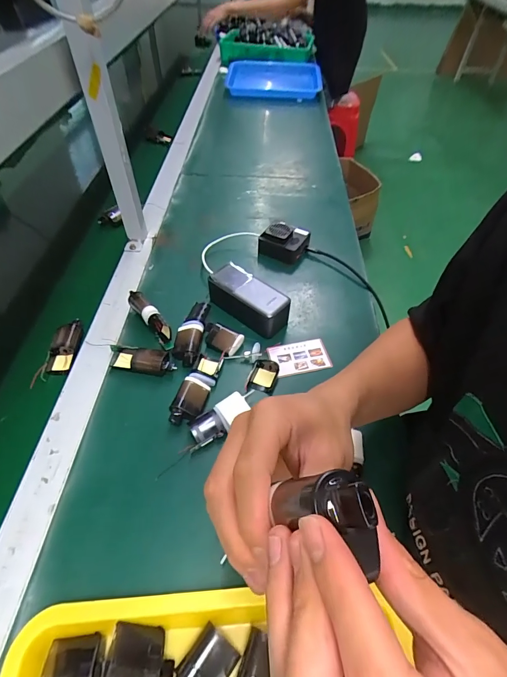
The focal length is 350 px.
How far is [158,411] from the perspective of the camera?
1.514 feet

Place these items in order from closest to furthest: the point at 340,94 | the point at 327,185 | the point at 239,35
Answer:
1. the point at 327,185
2. the point at 239,35
3. the point at 340,94

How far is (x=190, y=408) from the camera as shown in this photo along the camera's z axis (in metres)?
0.433

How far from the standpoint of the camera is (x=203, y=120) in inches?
43.91

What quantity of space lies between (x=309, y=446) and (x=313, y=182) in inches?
29.72

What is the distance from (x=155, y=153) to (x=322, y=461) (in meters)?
1.113

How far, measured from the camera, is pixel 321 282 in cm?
60.6

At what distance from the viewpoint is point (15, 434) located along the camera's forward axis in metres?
0.634

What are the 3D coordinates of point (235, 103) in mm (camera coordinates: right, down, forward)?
(-66, -852, 1274)

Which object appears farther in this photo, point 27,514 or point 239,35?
point 239,35

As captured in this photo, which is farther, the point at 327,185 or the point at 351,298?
the point at 327,185

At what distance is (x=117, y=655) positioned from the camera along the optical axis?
0.284 m

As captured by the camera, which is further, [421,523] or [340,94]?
[340,94]

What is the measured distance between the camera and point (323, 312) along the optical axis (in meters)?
0.572

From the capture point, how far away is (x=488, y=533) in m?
0.241

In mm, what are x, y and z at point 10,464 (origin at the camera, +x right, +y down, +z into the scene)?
(-428, 221, 619)

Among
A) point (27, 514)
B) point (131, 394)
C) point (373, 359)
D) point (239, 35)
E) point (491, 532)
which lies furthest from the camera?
point (239, 35)

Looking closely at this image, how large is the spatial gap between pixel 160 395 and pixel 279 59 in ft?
5.282

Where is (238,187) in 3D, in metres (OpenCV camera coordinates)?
(-0.034, -0.345, 0.804)

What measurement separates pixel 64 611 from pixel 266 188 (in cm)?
78.5

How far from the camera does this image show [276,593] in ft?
0.412

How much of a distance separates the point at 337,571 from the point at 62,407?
43.9 cm

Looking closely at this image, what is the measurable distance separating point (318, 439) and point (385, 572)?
8.5 centimetres
